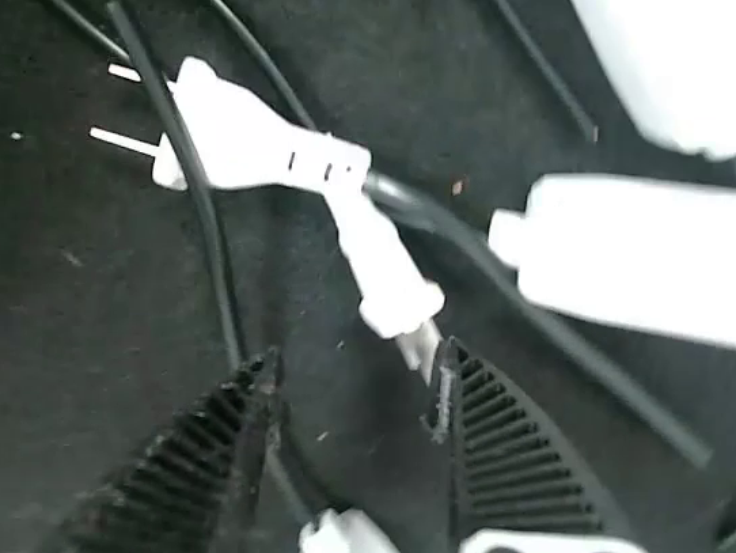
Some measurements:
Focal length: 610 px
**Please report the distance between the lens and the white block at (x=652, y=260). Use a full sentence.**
The estimated depth of the white block at (x=652, y=260) from the camera is 12.3 centimeters.

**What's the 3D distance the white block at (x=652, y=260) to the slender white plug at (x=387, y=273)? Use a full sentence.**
The real-world distance between the white block at (x=652, y=260) and the slender white plug at (x=387, y=273) is approximately 5.1 centimeters.

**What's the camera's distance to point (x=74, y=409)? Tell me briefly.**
Point (x=74, y=409) lies at roughly 15.5 centimeters from the camera.

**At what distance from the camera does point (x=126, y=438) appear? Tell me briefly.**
Point (x=126, y=438) appears at a camera distance of 16.0 centimeters.

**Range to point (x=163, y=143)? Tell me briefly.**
In camera coordinates, point (x=163, y=143) has a depth of 12.9 centimeters.

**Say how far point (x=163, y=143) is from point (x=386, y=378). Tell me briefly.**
From point (x=163, y=143) to point (x=386, y=378) it is 7.8 centimeters.

